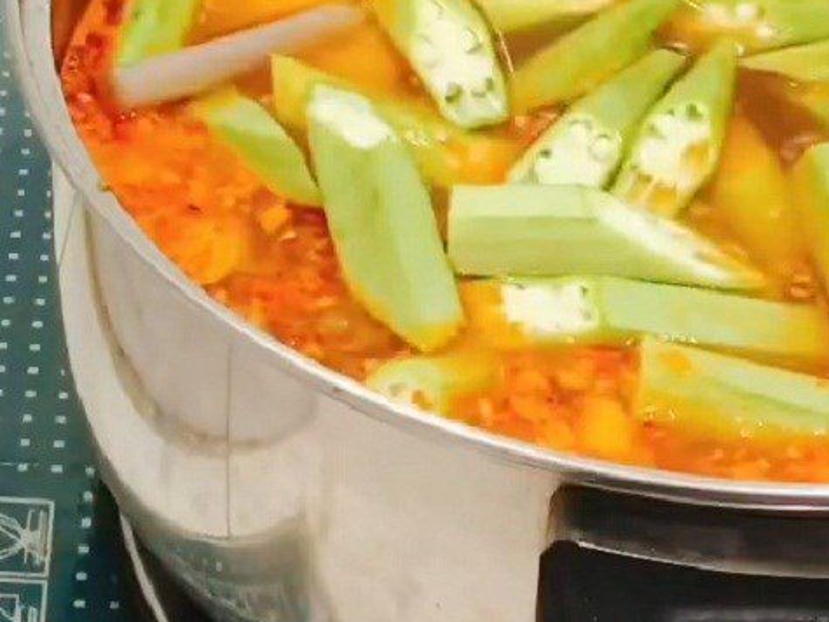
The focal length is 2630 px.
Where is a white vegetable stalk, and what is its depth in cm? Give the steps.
Location: (227, 56)
Endpoints: (114, 95), (362, 9)
Size in the image = √((362 − 114)² + (95 − 9)²) = 262 px
True size ≈ 5.5 cm
Depth = focal length × true size ÷ size in the image = 2630 × 5.5 ÷ 262 = 55.2 cm
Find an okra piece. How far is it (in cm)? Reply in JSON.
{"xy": [643, 315], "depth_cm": 51.0}
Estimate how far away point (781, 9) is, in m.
0.591
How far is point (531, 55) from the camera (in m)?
0.578
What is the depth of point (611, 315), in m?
0.509
